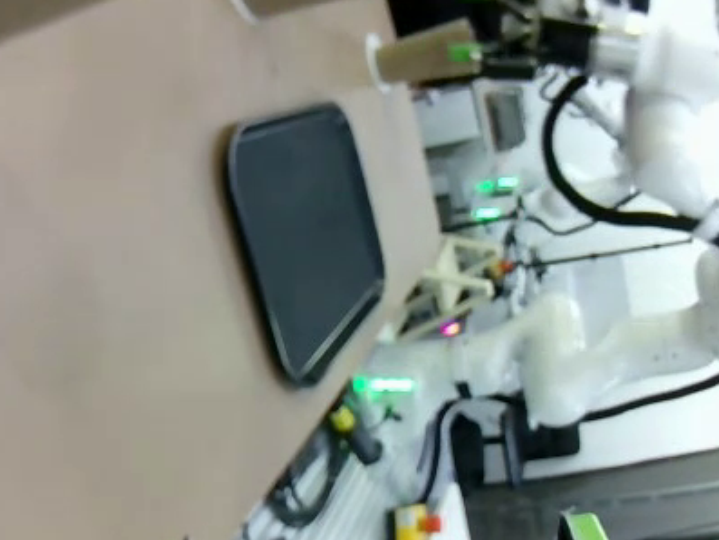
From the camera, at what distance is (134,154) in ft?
1.488

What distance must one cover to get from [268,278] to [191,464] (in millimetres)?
205

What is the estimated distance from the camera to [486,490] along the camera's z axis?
136.71 inches

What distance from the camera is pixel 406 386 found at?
3.710 feet

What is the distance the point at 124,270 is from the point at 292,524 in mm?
574

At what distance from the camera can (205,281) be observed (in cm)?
51.9

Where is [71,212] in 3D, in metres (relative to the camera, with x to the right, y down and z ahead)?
(-0.181, -0.038, 0.388)

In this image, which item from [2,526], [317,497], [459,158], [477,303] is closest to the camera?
[2,526]

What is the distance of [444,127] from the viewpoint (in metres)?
2.903

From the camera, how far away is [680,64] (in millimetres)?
624

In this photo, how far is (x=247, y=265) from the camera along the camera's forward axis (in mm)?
583

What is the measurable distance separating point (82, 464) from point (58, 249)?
133 millimetres

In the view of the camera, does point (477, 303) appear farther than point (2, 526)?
Yes

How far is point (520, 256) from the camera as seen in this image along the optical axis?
2769 millimetres

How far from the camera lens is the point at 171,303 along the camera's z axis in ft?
1.551

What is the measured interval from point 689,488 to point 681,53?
4.054 metres

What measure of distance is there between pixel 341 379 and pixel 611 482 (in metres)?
3.841

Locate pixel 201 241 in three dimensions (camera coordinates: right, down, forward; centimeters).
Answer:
(-12.7, -2.3, 52.4)

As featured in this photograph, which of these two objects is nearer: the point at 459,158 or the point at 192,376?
the point at 192,376

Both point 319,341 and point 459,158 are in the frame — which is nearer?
point 319,341

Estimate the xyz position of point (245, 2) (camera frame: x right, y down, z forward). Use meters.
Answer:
(-0.115, -0.278, 0.640)

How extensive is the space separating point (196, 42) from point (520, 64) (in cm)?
35.1

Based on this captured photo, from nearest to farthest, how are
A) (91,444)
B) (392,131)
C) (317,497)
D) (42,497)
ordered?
(42,497)
(91,444)
(317,497)
(392,131)
